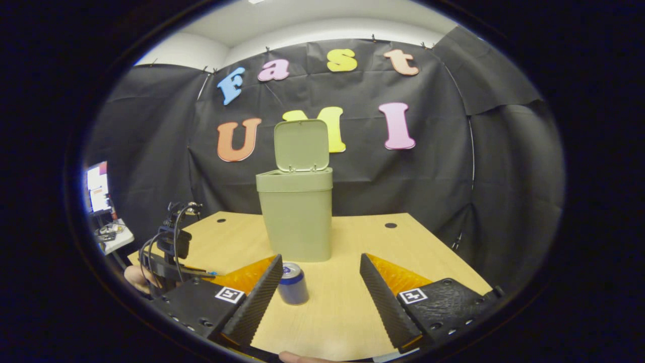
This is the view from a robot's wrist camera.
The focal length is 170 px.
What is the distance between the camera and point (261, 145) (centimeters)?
Looks like 87.0cm.
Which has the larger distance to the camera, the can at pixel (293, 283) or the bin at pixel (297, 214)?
I'd go with the bin.
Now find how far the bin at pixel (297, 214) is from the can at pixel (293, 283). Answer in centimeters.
I'd say 20.7cm.
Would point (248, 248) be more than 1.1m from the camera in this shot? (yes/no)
no
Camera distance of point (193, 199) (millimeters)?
Point (193, 199) sits about 861mm away.
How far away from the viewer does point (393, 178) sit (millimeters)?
About 785mm from the camera.
